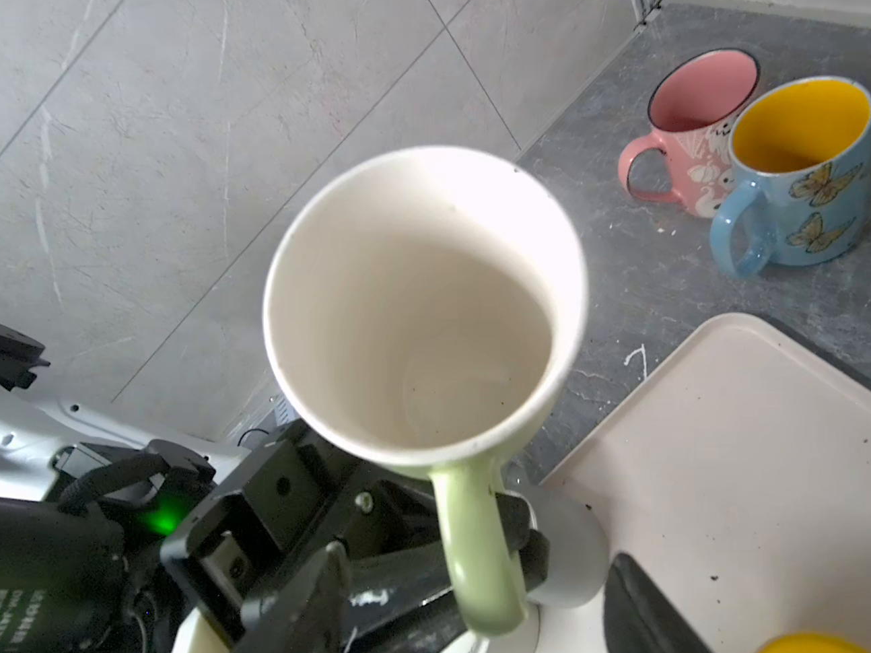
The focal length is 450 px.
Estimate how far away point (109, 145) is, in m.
0.525
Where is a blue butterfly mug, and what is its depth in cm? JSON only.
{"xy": [803, 134], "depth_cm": 36.0}
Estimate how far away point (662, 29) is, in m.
0.629
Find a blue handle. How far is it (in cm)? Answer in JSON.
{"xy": [744, 202], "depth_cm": 33.2}
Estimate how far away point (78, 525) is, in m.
0.170
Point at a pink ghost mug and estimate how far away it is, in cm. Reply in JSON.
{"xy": [704, 92], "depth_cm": 41.4}
